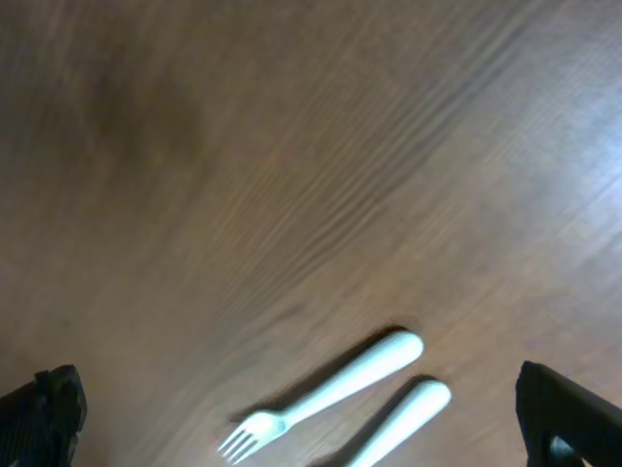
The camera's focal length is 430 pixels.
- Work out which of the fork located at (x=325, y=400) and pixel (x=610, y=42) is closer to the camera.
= pixel (x=610, y=42)
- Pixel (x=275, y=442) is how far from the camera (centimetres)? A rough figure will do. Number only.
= 30
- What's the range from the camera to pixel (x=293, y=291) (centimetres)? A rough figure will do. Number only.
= 25
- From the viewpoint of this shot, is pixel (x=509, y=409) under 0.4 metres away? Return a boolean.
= true
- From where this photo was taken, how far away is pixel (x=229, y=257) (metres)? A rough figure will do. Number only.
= 0.24
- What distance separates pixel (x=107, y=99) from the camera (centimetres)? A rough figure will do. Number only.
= 21
